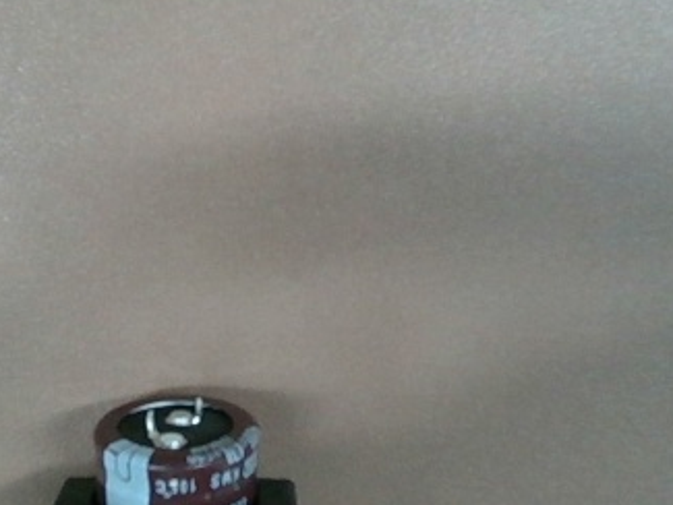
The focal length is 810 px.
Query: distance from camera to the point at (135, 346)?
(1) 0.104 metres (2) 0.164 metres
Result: (2) 0.164 metres
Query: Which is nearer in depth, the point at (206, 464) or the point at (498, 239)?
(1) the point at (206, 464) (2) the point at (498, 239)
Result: (1) the point at (206, 464)
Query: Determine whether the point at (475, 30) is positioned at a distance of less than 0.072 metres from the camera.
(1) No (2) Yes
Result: (1) No
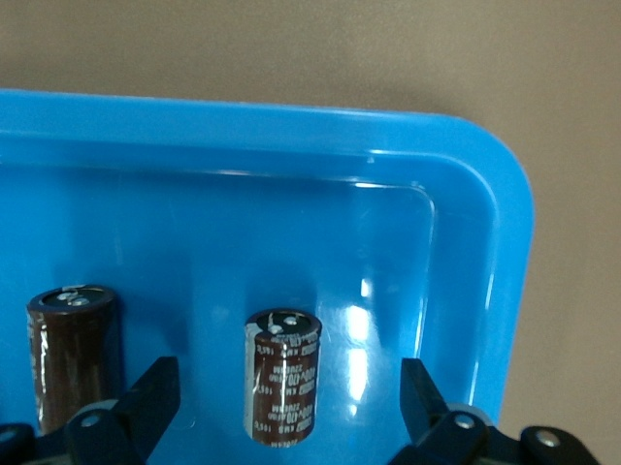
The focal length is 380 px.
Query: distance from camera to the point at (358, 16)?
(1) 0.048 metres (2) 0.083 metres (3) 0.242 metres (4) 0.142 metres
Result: (4) 0.142 metres
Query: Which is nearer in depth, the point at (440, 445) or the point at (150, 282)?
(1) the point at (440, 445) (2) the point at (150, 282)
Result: (1) the point at (440, 445)
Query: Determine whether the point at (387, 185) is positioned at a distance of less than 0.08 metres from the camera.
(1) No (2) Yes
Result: (1) No
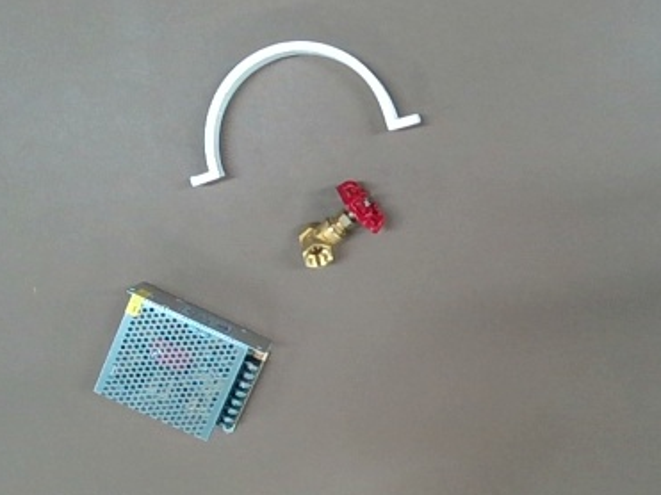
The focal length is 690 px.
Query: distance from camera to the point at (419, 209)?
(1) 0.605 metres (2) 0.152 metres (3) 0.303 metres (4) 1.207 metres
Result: (1) 0.605 metres
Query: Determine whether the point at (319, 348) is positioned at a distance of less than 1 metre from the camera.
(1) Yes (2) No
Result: (1) Yes
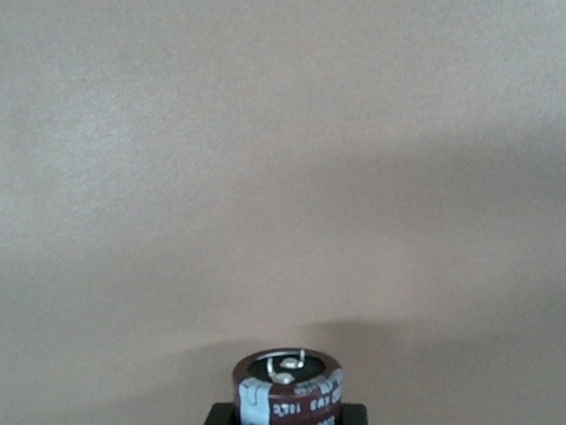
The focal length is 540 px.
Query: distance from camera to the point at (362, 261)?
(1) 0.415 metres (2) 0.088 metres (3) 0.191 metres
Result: (3) 0.191 metres
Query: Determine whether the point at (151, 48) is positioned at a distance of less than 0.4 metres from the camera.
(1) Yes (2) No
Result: (1) Yes
